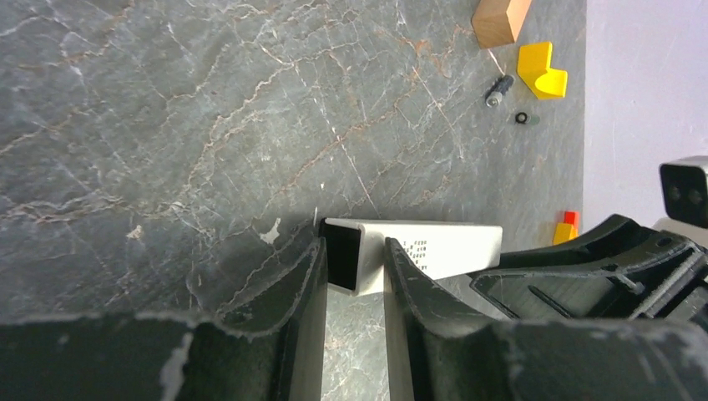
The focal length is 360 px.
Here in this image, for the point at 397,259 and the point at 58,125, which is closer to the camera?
the point at 58,125

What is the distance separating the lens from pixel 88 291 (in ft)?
0.309

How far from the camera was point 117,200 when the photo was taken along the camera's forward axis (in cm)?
9.7

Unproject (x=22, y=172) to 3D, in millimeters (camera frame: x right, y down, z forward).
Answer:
(-78, -7, 83)

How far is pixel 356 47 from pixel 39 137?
0.120 m

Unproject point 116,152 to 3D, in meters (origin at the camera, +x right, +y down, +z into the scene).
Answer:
(-0.065, -0.013, 0.096)

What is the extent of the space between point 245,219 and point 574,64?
1.734 feet

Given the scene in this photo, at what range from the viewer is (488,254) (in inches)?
9.30

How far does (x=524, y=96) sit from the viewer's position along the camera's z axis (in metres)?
0.343

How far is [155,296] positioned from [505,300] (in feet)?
0.664

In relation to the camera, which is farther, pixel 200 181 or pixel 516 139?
pixel 516 139

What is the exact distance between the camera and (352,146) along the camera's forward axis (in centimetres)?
16.6

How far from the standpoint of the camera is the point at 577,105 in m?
0.522

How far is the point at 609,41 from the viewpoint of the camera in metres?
0.550

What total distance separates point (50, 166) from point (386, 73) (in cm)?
14.0

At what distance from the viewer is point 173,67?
0.344ft

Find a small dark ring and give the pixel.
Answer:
[523,118]
